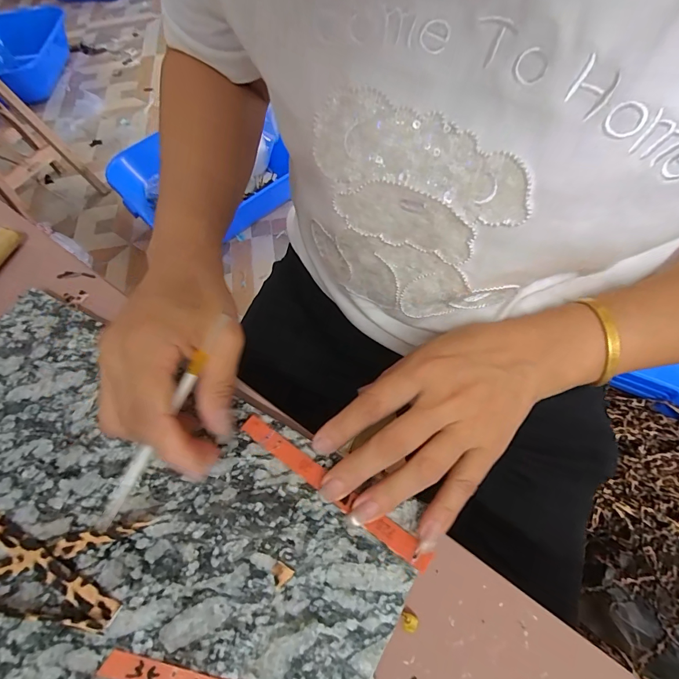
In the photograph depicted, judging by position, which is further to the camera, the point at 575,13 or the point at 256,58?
the point at 256,58

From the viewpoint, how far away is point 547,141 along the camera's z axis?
0.140m

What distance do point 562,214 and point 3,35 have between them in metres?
2.709

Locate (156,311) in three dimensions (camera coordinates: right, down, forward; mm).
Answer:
(-95, -14, 192)

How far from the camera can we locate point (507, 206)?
159mm

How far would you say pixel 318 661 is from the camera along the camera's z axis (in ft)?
0.582

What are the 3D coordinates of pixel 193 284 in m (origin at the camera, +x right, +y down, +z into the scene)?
(-0.083, -0.030, 0.212)

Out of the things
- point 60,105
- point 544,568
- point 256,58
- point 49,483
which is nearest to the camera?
point 256,58

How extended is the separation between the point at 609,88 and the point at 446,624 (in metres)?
0.245

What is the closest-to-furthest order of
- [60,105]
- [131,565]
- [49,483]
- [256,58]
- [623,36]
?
[623,36], [256,58], [131,565], [49,483], [60,105]

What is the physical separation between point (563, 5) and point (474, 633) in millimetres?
268

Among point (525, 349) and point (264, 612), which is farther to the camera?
point (525, 349)

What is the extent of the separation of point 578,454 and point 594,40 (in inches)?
13.96

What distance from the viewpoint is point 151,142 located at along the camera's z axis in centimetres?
135.9

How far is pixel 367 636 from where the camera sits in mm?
181

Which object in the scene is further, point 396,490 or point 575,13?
point 396,490

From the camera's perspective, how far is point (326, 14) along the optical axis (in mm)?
150

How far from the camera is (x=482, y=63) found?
143 mm

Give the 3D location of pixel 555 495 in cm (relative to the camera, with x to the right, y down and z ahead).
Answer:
(20.8, 15.1, 36.0)

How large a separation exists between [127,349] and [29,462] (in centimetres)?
13.1

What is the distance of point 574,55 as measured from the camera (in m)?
0.127

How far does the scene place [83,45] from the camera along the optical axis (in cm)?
192.0

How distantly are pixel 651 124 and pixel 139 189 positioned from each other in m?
1.434
